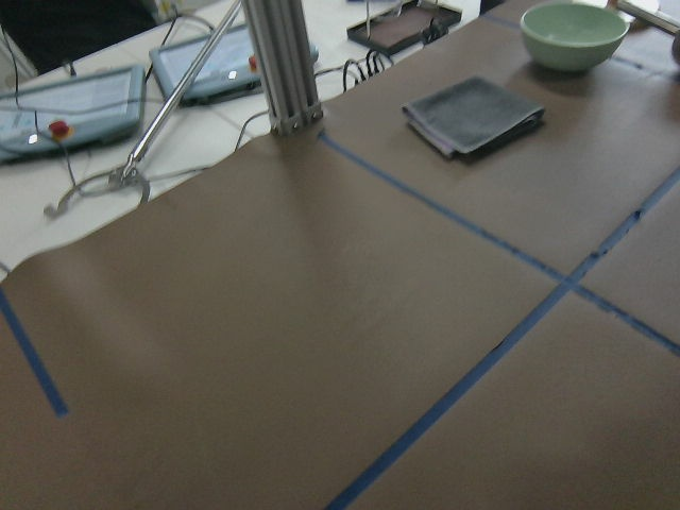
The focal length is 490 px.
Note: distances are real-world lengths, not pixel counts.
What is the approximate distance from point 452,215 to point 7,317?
41.3 cm

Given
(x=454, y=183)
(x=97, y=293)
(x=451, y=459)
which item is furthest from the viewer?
(x=454, y=183)

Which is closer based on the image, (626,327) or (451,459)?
(451,459)

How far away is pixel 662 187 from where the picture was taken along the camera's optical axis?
18.49 inches

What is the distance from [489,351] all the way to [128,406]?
28.1 centimetres

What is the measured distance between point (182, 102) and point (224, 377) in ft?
1.955

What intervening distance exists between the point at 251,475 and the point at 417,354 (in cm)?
14.9

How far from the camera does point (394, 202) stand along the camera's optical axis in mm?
482

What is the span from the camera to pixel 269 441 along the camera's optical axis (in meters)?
0.355

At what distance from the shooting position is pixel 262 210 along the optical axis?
489 mm

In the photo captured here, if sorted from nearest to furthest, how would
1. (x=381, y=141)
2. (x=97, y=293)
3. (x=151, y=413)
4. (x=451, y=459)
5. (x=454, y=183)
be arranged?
(x=451, y=459), (x=151, y=413), (x=97, y=293), (x=454, y=183), (x=381, y=141)

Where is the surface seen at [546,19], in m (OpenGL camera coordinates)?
(0.279, 0.322, -0.666)

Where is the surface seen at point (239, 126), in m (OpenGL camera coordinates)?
(-0.160, 0.208, -0.784)

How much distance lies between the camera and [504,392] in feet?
1.184

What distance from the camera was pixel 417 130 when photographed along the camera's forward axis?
54.9 cm

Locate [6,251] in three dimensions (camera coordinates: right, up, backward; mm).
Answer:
(-429, 9, -633)

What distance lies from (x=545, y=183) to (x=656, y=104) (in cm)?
19.2

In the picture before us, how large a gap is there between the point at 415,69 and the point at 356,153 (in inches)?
6.78

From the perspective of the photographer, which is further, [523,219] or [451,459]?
[523,219]

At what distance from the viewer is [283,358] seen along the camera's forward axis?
1.285 ft

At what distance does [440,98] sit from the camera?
59.4 centimetres

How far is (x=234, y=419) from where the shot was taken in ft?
1.201
